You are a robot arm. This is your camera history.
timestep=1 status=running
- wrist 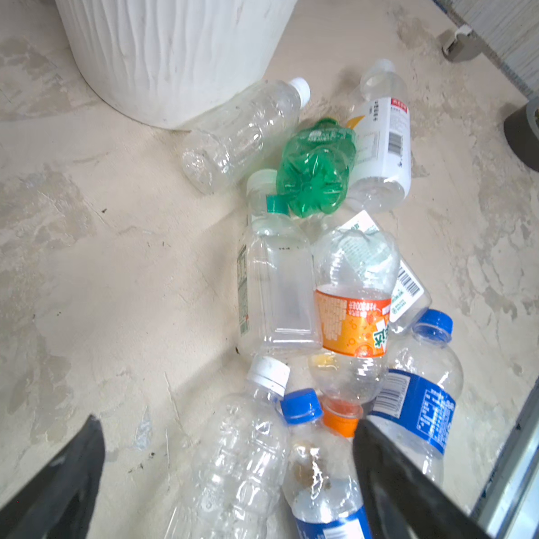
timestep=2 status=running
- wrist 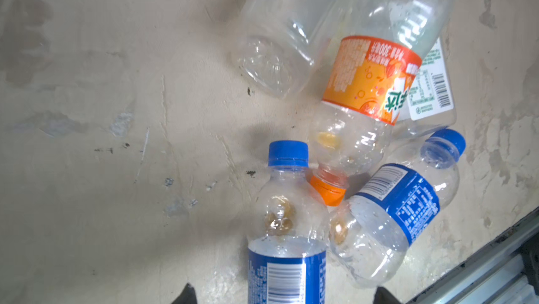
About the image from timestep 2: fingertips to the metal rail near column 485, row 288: 319 millimetres.
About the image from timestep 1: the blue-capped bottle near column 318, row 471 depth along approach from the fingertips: 67 millimetres.
